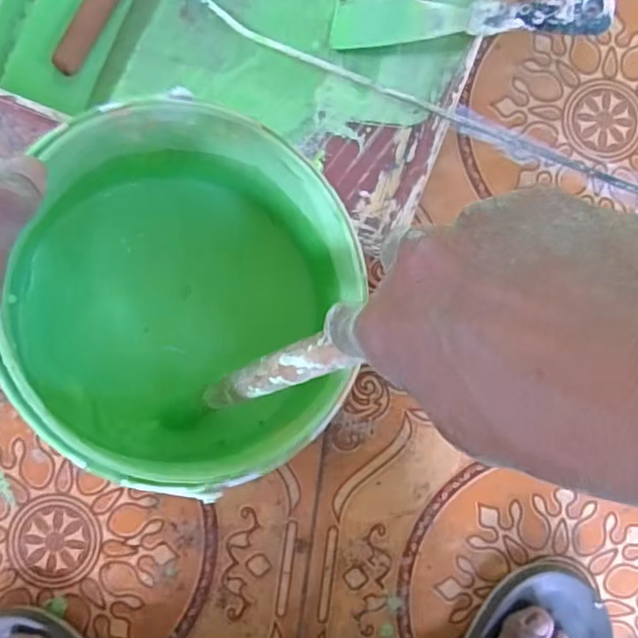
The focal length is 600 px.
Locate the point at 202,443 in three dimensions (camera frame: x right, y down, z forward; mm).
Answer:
(-72, 77, 368)

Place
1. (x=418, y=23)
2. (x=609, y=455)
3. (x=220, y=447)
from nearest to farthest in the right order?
(x=609, y=455) < (x=220, y=447) < (x=418, y=23)

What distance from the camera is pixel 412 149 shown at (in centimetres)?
46.9

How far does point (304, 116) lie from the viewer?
1.589 feet

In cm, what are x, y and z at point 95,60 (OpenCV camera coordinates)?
(-18.2, -21.1, 50.6)

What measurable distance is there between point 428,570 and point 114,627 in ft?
0.830

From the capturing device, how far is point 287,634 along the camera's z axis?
466 millimetres

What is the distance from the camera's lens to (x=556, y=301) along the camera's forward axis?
0.464 ft

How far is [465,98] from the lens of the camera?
51.8 cm

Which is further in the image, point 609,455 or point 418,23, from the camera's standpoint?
point 418,23

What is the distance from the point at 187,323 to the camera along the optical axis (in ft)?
1.252

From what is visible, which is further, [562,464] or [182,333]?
[182,333]

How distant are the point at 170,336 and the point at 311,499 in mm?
188

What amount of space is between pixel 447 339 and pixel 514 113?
427 millimetres

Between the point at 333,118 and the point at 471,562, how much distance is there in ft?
1.219

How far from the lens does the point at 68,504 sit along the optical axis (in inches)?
18.75

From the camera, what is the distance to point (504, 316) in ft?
0.480

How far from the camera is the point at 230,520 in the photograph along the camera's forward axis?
0.475m

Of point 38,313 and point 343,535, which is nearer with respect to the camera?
point 38,313

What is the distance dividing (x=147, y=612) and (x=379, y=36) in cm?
49.0

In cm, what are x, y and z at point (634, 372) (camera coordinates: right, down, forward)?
(6.8, 1.1, 12.7)

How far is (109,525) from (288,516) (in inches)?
5.59

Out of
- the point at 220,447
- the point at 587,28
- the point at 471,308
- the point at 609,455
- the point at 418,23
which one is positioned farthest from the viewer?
the point at 418,23
